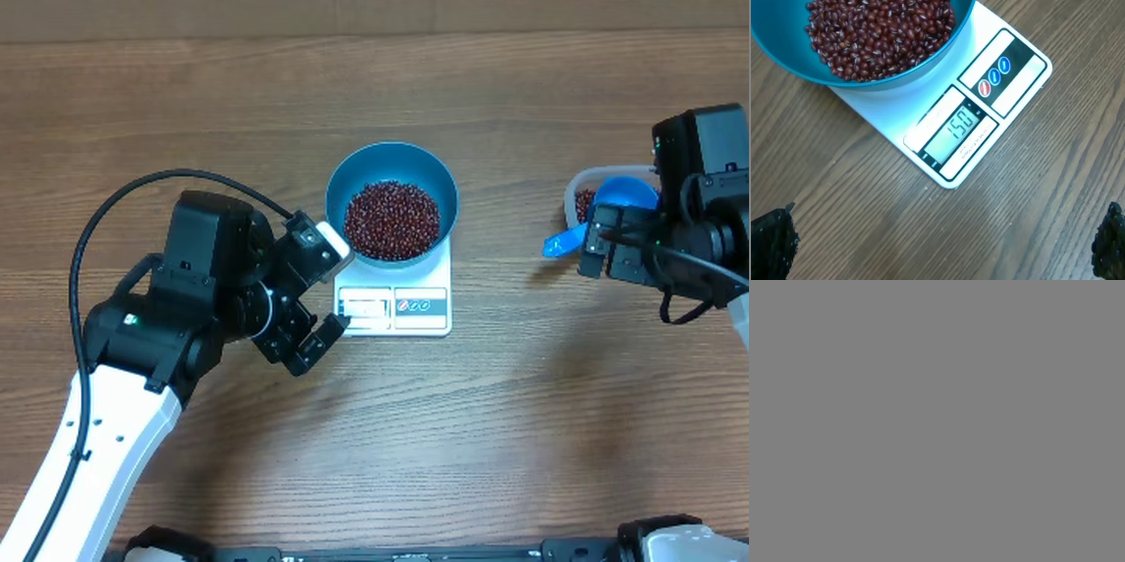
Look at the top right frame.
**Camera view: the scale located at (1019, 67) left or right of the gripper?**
Right, that's it.

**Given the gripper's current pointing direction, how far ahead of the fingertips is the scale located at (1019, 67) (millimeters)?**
About 211 mm.

